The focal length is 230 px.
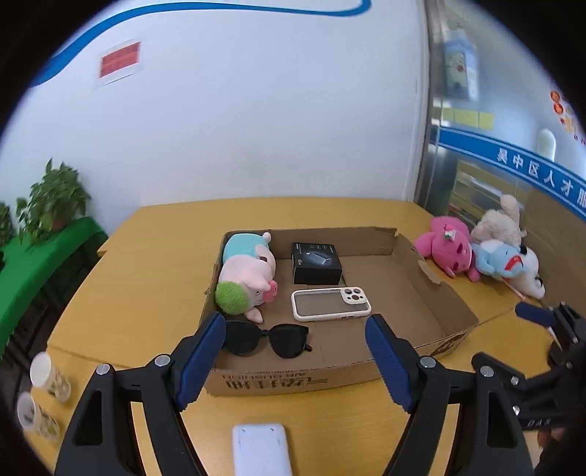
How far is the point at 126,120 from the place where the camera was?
1.957ft

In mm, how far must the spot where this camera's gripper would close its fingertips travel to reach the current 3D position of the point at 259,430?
183

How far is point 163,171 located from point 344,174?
75.6 cm

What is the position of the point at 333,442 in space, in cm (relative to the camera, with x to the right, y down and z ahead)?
(4.7, 23.2, 19.7)

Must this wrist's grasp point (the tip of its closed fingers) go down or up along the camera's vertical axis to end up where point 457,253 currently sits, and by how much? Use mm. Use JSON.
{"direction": "up", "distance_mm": 33}

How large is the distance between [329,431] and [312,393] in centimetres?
6.1

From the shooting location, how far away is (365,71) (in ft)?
2.135

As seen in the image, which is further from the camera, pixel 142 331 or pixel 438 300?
pixel 438 300

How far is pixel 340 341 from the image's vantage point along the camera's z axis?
330 mm

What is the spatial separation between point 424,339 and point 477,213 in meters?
0.675

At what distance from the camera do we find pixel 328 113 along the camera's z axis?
0.745 meters

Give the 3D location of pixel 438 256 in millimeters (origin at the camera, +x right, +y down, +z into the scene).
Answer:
(377, 10, 498)

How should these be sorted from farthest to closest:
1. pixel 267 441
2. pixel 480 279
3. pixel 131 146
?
pixel 131 146 > pixel 480 279 > pixel 267 441

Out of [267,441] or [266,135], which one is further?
[266,135]

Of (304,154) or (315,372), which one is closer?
(315,372)

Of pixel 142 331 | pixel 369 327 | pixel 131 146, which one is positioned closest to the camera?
pixel 369 327

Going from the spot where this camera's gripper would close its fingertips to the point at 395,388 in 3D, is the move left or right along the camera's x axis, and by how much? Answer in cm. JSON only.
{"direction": "right", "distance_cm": 3.9}

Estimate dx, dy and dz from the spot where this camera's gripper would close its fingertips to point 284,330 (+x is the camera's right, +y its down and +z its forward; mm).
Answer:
(-13, 77, 181)

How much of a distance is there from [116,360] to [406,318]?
0.523m

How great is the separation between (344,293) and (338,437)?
0.257 meters

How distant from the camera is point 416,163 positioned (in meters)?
0.895

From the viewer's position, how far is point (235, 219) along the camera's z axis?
2.314ft

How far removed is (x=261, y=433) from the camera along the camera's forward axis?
0.625ft

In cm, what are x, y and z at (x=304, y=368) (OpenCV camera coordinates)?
(1.4, 16.3, 28.7)

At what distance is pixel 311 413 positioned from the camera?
23.4 centimetres

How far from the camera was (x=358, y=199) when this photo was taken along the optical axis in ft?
3.079

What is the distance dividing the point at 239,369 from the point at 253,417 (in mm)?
74
